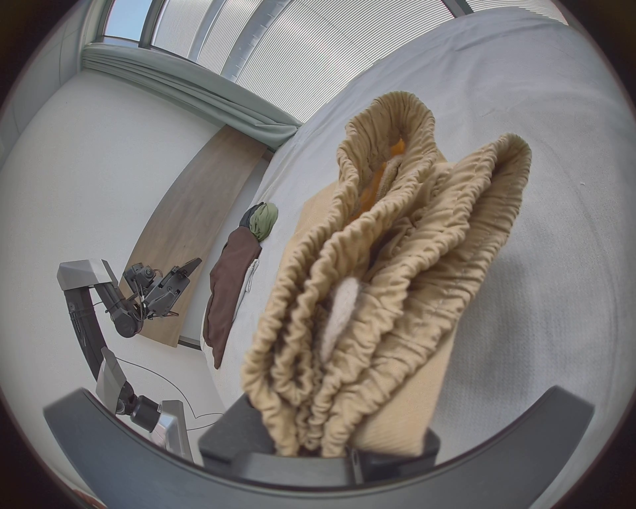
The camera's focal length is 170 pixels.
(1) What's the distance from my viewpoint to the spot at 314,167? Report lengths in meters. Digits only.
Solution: 0.398
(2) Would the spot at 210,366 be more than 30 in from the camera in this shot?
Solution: no
